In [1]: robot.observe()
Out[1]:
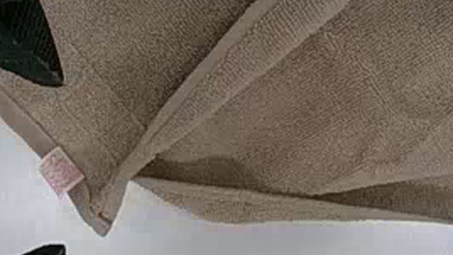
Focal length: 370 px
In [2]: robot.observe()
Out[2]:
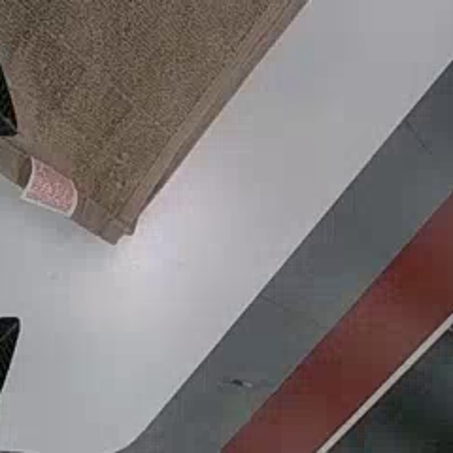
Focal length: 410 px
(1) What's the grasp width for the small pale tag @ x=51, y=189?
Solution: I'd put it at 1.9 centimetres.
